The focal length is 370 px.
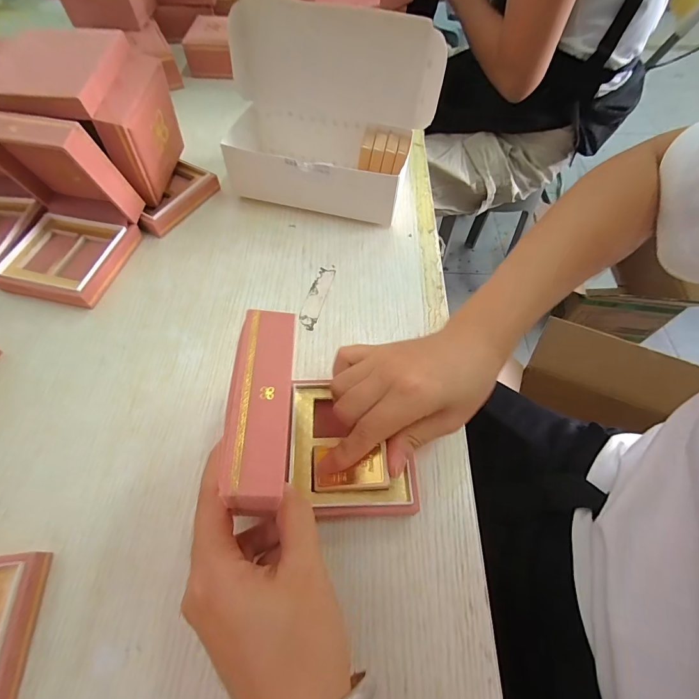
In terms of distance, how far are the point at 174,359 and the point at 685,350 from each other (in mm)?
1415

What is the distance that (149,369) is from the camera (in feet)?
0.95

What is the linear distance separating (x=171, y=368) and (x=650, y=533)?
36.2 centimetres

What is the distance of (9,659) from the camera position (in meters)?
0.19

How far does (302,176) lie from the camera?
13.30 inches

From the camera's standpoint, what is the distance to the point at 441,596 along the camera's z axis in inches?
8.65

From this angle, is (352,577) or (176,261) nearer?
(352,577)

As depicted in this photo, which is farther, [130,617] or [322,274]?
[322,274]

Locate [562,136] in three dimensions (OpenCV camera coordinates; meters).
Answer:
(0.402, -0.403, 0.691)

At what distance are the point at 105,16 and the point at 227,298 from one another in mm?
460

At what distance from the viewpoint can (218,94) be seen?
19.86 inches

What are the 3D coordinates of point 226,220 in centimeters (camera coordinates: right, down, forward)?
(-12.7, -13.3, 37.8)

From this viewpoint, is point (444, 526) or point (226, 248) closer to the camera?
point (444, 526)

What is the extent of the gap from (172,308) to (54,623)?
21.8cm

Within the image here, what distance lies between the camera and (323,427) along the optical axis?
0.26m

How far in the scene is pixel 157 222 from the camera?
34.7cm

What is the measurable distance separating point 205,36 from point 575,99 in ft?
1.98

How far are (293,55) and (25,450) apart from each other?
38.4 cm

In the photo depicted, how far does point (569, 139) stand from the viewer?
70.0 centimetres

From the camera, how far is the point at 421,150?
17.13 inches

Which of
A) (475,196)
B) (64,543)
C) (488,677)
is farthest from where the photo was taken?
(475,196)

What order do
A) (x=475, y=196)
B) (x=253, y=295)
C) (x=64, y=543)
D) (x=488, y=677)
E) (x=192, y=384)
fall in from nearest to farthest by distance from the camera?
(x=488, y=677)
(x=64, y=543)
(x=192, y=384)
(x=253, y=295)
(x=475, y=196)

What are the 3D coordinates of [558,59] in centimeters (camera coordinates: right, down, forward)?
(33.5, -46.6, 58.3)
